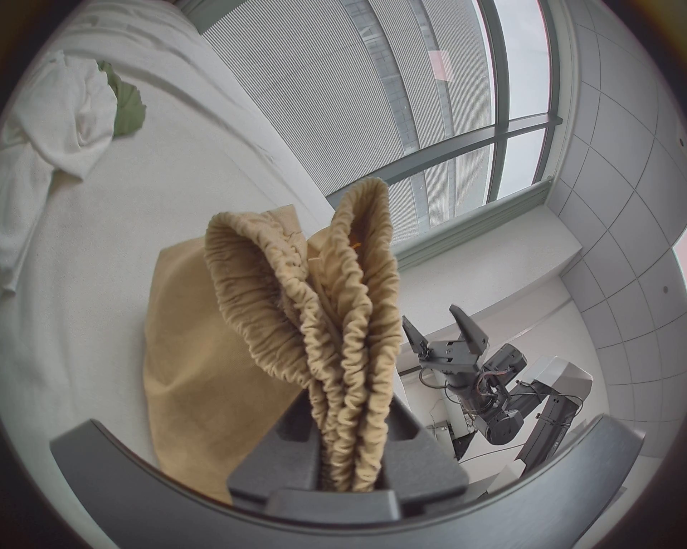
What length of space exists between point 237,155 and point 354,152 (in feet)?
3.26

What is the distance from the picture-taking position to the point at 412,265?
2.01m

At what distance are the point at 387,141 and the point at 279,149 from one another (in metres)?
0.83

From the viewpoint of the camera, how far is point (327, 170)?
3.844 feet

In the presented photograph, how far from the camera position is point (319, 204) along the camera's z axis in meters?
0.90

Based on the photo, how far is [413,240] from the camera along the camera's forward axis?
1.73 metres

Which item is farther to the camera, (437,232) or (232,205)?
(437,232)

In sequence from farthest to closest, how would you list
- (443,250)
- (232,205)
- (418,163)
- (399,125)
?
(443,250) > (418,163) > (399,125) > (232,205)

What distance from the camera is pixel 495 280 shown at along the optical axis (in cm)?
160.4

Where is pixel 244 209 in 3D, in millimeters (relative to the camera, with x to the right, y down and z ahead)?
(-183, -122, 310)

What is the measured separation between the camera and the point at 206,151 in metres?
0.25

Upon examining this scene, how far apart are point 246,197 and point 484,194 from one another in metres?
2.13

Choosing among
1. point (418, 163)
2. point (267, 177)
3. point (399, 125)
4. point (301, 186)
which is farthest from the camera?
point (418, 163)

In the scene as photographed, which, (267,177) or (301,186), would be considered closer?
(267,177)

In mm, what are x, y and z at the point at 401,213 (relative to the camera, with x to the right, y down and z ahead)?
(501, -529, 1505)

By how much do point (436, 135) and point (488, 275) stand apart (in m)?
1.46

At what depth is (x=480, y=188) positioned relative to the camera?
144.0 centimetres

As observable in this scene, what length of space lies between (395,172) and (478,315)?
167.8 centimetres

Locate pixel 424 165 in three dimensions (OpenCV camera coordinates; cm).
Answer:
(58.1, -78.1, 114.2)

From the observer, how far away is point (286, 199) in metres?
0.51

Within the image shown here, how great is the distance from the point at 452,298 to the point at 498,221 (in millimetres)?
1075

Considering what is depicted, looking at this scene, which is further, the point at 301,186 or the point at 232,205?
the point at 301,186

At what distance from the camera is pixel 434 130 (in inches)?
41.21
